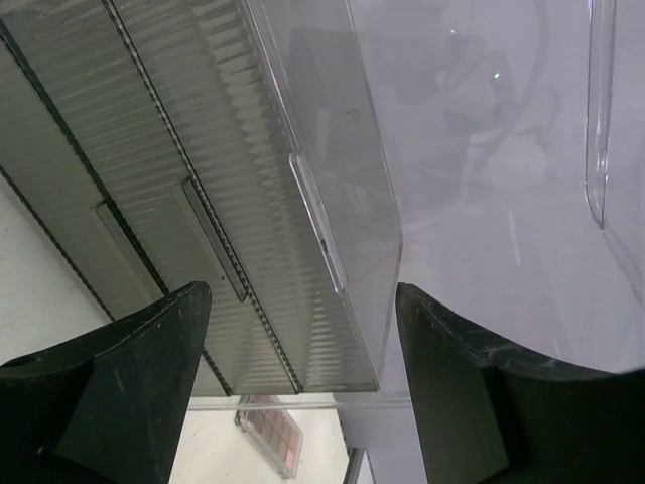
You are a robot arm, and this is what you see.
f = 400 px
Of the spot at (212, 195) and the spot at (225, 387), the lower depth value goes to the spot at (212, 195).
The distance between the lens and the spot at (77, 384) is 3 inches.
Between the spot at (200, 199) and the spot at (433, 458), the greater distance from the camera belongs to the spot at (200, 199).
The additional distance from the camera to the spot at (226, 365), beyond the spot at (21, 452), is 7 inches.
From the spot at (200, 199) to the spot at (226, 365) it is 4 inches.
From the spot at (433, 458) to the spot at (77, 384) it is 3 inches.
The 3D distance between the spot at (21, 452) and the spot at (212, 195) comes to 5 inches.
